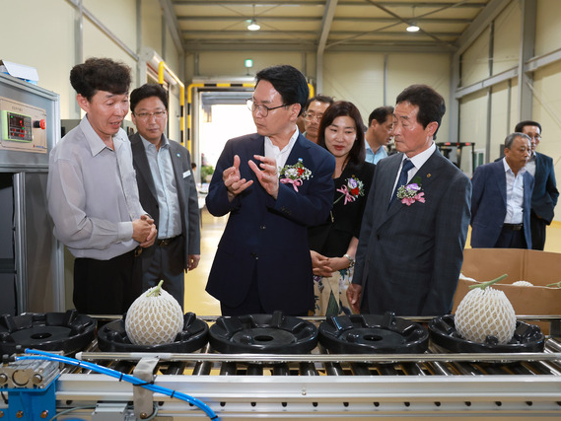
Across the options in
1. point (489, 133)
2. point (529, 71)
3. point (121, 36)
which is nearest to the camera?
point (121, 36)

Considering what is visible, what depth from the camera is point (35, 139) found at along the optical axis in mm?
1939

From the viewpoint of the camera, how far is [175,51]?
40.0 ft

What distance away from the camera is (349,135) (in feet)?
7.81

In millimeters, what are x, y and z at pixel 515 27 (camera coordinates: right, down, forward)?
(5012, -3920, 10444)

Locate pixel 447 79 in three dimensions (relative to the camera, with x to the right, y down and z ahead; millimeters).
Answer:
(4633, -3650, 13543)

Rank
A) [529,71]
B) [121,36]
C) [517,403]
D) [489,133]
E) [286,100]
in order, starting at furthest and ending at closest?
[489,133] > [529,71] > [121,36] > [286,100] > [517,403]

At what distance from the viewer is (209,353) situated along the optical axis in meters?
0.93

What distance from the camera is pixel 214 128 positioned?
14961 millimetres

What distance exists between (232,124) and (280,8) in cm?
482

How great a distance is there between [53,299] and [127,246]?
489mm

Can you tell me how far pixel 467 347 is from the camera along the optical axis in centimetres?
95

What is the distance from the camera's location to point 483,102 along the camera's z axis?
12.2 metres

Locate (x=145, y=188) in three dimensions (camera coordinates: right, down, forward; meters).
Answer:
(-0.75, -0.12, 2.65)

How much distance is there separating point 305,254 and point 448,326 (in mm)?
776

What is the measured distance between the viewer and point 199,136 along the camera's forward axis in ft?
45.1

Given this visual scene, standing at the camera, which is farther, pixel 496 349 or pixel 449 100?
pixel 449 100

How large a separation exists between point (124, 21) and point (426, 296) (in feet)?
24.3

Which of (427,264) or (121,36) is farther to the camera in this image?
(121,36)

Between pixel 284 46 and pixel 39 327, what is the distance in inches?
507

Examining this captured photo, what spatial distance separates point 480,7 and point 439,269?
1184 centimetres

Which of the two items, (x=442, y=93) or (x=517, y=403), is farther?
(x=442, y=93)

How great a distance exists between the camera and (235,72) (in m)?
13.1
